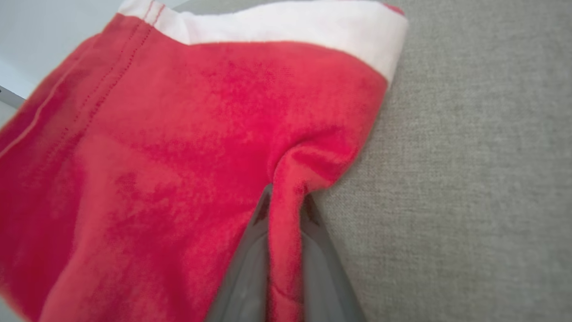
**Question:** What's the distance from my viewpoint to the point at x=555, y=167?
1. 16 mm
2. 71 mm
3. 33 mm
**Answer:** 2

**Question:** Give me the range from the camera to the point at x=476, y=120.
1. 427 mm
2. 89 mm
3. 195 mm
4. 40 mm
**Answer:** 2

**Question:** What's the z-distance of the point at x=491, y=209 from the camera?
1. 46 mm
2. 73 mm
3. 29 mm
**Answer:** 2

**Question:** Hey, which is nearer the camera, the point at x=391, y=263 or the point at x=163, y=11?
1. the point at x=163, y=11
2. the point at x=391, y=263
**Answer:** 2

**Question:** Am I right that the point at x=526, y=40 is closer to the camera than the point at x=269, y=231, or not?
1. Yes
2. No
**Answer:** 2

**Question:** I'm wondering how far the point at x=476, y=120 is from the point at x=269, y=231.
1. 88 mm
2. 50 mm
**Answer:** 1

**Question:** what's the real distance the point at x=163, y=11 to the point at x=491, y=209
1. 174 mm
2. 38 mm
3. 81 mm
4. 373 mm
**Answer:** 1

